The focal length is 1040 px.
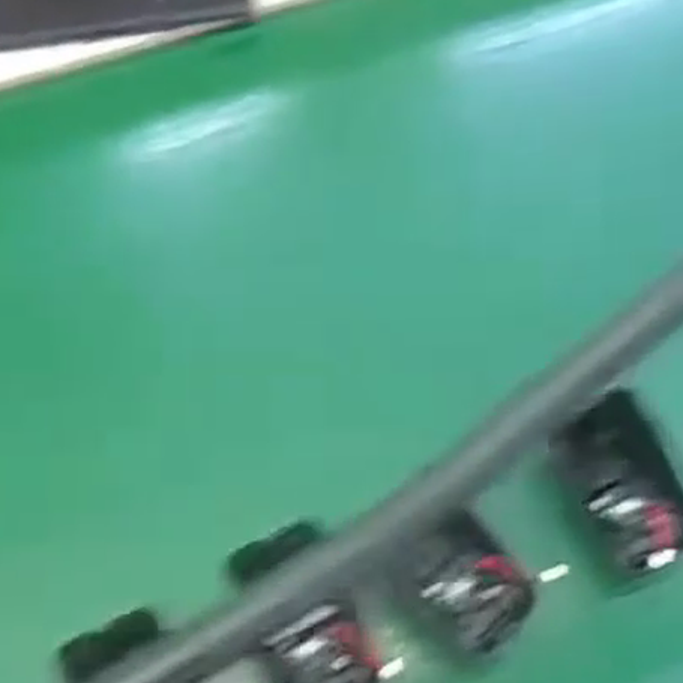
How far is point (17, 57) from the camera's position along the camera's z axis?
1.884 feet

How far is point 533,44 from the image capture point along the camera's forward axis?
0.683m

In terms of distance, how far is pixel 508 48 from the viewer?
2.255 feet

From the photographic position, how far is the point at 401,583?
0.429m

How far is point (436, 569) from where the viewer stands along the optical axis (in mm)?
430

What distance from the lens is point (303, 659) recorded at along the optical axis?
411 mm

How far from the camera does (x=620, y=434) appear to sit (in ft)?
1.482
